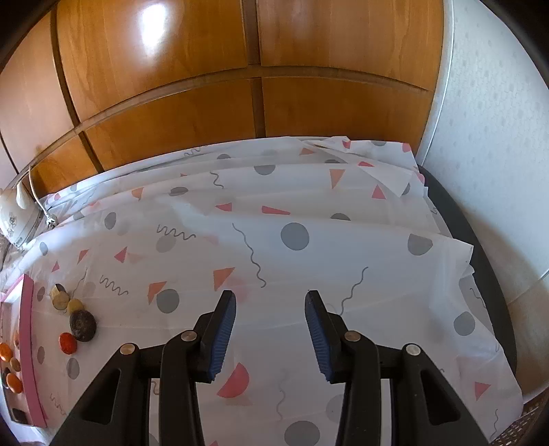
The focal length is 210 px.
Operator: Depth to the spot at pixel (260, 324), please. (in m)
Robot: approx. 0.189 meters
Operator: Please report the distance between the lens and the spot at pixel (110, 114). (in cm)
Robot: approx. 26.3 centimeters
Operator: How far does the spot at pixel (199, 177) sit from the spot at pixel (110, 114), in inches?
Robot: approx. 10.0 inches
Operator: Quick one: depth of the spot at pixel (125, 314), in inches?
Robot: approx. 7.7 inches
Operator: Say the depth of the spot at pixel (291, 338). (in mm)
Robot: approx. 180 millimeters
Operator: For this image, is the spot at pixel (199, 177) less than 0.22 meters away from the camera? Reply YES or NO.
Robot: NO
